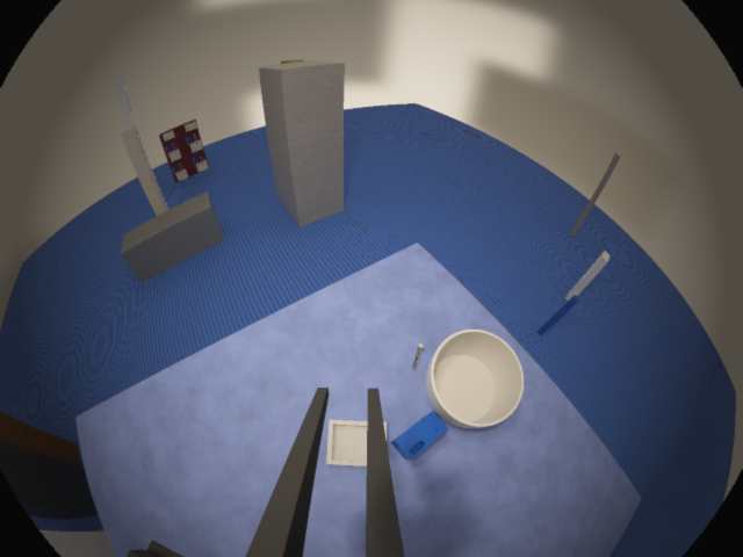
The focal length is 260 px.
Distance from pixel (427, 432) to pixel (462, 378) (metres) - 0.16 m
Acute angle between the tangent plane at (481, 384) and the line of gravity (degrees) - 90 degrees
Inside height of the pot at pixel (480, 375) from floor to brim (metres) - 0.09 m
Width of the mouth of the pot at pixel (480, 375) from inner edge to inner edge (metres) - 0.18 m
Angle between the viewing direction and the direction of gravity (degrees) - 38 degrees
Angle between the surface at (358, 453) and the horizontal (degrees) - 0 degrees
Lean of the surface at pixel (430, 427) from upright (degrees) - 89 degrees
